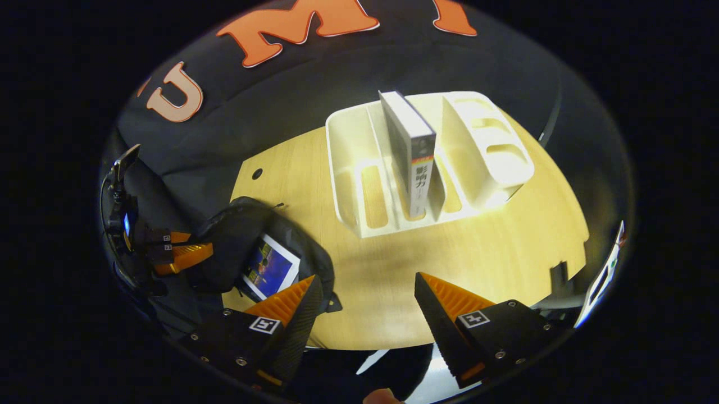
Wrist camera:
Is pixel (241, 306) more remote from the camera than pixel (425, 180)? yep
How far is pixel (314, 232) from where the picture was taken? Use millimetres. 416mm
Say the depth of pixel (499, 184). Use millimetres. 205mm
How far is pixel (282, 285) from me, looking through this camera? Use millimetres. 331mm
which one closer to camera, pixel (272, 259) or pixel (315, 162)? pixel (272, 259)
